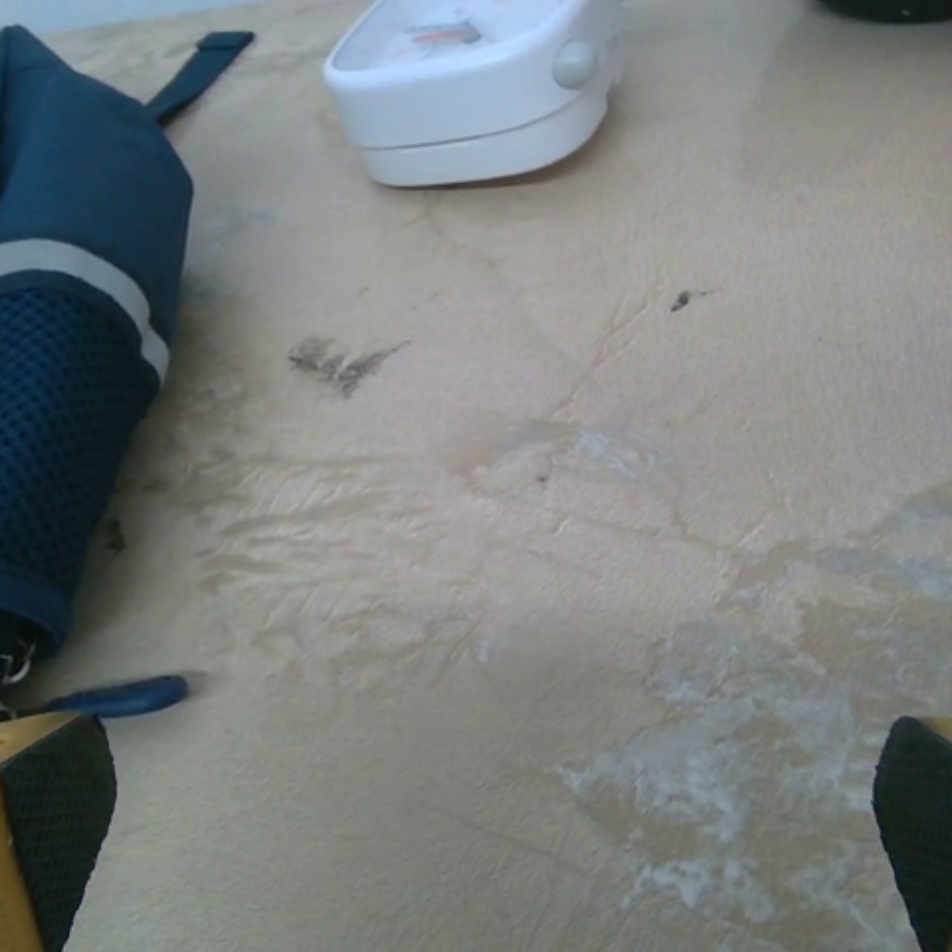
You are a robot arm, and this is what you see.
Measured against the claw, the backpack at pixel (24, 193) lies left.
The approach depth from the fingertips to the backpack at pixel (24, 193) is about 13.5cm.
